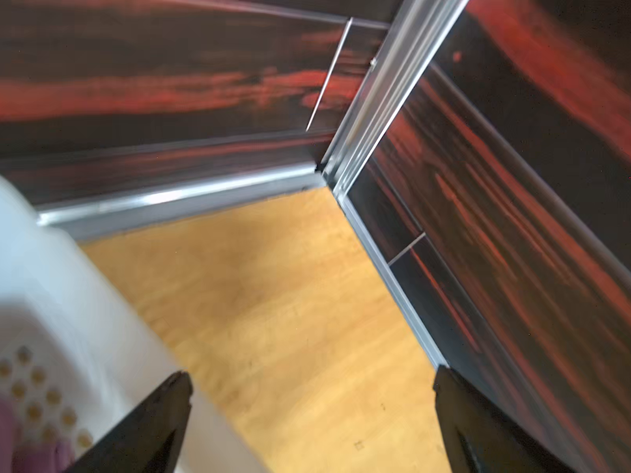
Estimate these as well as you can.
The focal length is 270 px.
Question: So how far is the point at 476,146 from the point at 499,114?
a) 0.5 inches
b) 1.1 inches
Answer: b

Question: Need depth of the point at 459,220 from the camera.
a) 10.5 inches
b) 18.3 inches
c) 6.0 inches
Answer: a

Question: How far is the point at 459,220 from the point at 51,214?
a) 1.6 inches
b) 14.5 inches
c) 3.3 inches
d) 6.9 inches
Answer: b

